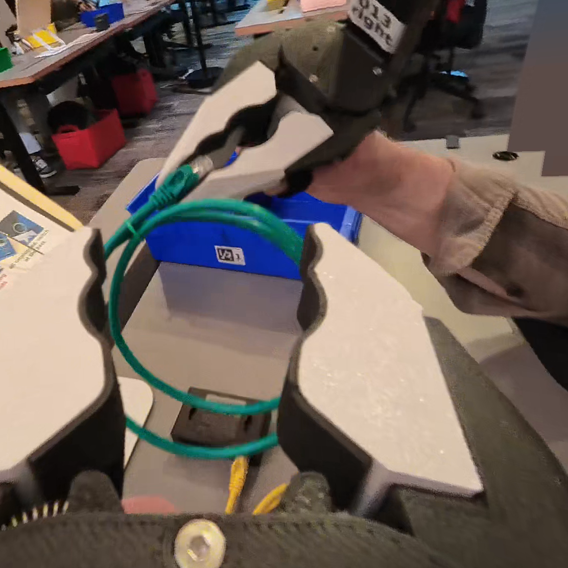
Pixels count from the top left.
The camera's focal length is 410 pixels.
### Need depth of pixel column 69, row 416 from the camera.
about 2.5 inches

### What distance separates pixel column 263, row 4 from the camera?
about 79.7 inches

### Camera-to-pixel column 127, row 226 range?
about 8.2 inches

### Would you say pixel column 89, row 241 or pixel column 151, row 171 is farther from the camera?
pixel column 151, row 171

